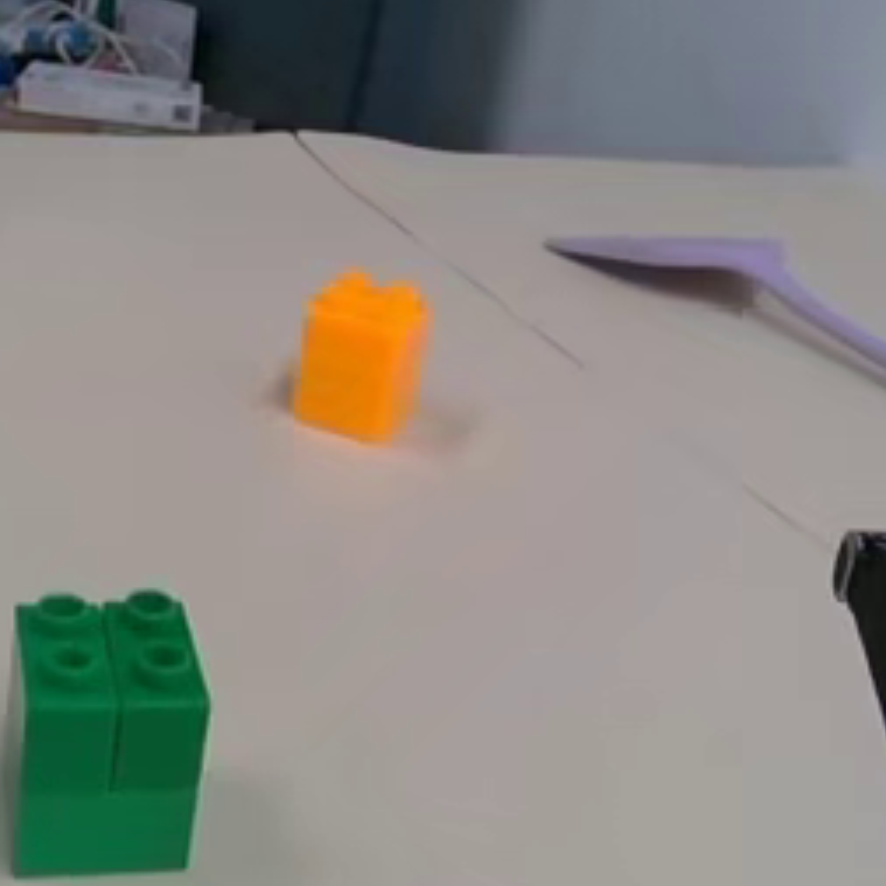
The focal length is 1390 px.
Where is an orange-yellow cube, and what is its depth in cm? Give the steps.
Location: (369, 334)
Endpoints: (346, 433), (375, 289)
Apparent size = √((375 - 346)² + (433 - 289)²) = 147 px
Actual size ≈ 4.4 cm
Distance = focal length × actual size / apparent size = 1390 × 4.4 / 147 = 41.6 cm
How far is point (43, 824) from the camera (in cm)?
23.3
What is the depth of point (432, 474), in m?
0.408
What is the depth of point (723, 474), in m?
0.435
